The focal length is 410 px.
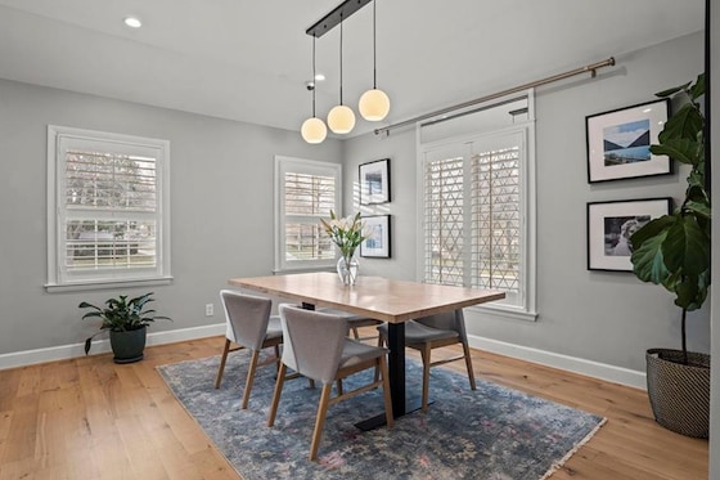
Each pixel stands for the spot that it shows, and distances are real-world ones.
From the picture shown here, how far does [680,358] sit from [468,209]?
2.05m

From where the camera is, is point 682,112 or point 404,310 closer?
point 404,310

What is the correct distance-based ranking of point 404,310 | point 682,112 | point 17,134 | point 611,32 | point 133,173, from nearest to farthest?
point 404,310 → point 682,112 → point 611,32 → point 17,134 → point 133,173

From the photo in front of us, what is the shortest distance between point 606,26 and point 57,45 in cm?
408

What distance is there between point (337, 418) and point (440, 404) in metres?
0.71

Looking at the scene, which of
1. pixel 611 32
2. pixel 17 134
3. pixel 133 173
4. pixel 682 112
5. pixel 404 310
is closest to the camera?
pixel 404 310

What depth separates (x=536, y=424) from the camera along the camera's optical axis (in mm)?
2456

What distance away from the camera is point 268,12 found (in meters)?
2.84

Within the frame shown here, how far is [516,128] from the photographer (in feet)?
12.2

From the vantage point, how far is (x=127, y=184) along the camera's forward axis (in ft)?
13.2

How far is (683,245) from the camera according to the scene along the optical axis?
2135 mm

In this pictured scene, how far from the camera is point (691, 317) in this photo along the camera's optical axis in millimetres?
2748

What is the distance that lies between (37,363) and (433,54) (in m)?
4.40

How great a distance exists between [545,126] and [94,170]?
4.15 metres

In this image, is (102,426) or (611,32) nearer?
(102,426)

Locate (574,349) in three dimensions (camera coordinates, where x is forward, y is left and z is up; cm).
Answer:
(337, -174, -89)

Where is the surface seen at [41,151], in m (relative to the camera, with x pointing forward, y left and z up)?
(3.54, 2.84, 0.79)

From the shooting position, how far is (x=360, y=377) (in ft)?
10.9

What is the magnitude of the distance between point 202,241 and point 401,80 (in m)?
2.72

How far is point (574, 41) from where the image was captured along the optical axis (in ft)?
10.1

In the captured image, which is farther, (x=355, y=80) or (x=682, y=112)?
(x=355, y=80)

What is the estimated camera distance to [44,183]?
3556 mm

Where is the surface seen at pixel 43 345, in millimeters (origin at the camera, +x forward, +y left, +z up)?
(3561, 2843, -945)
